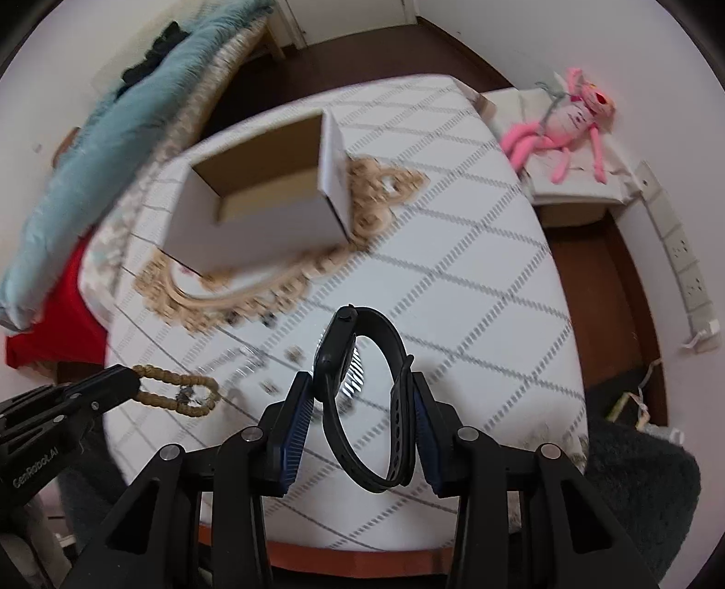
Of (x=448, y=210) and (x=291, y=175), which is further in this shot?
(x=291, y=175)

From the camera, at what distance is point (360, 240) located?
0.830 ft

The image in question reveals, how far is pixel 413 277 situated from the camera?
22.9cm

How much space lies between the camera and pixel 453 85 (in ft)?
1.04

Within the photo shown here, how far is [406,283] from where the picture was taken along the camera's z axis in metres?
0.23

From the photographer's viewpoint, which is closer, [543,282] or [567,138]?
[543,282]

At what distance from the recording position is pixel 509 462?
0.06 meters

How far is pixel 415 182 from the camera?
26.3 centimetres

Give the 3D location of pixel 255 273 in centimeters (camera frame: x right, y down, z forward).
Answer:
(-10.6, -2.2, 26.7)

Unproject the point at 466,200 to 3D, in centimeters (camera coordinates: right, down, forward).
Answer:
(9.7, -8.9, 24.4)

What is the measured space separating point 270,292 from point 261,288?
0.47 inches

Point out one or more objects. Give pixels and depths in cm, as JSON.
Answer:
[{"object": "black strapped wristwatch", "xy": [361, 386], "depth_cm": 20.8}]

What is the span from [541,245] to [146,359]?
1.446 feet

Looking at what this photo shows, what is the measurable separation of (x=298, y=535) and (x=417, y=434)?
19.1 centimetres

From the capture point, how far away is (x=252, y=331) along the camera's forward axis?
24.5 centimetres

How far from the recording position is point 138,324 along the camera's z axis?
11.44 inches

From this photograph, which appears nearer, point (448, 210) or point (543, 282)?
point (543, 282)

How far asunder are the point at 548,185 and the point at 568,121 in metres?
0.22
